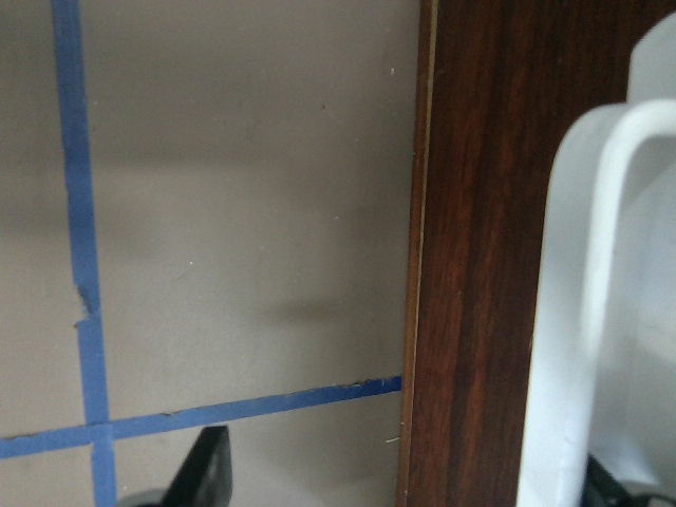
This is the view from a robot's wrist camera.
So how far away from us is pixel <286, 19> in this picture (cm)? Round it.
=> It's about 23 cm away.
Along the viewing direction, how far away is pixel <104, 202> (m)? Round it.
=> The depth is 0.21 m.
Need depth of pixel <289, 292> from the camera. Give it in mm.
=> 250 mm or so.
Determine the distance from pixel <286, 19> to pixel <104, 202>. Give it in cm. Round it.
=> I'd say 12 cm.
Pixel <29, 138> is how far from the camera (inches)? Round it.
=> Approximately 8 in.
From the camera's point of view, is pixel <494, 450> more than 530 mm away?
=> No.
